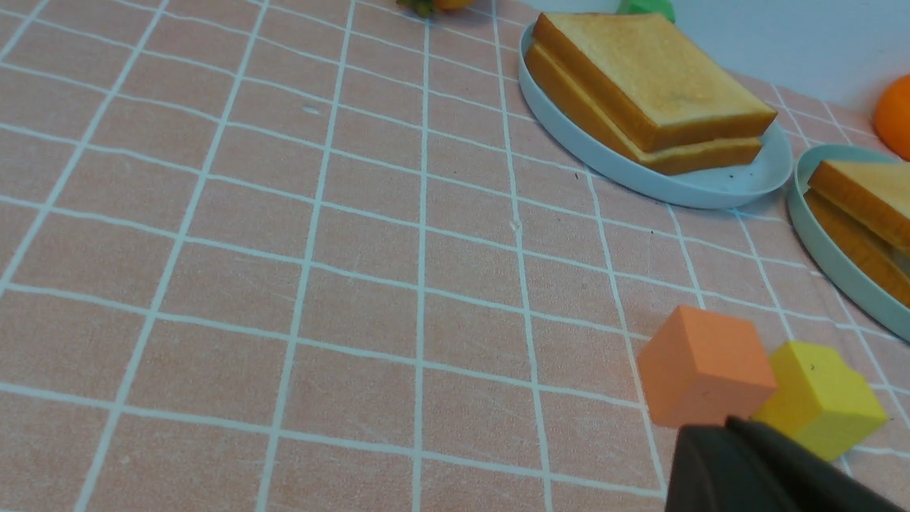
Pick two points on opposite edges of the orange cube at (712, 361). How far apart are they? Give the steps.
Real size: about 4.9 cm
Opposite edges: (641, 379), (763, 349)
Size in the image = sqrt((763 - 641)^2 + (379 - 349)^2) = 126 px
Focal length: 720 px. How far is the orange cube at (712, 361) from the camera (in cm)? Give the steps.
Depth = focal length * real size / size in the image = 720 * 4.9 / 126 = 28.0 cm
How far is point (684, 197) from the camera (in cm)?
40.4
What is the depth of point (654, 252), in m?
0.376
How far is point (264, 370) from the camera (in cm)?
25.2
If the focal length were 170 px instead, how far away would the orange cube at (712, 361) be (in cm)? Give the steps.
Depth = focal length * real size / size in the image = 170 * 4.9 / 126 = 6.6 cm
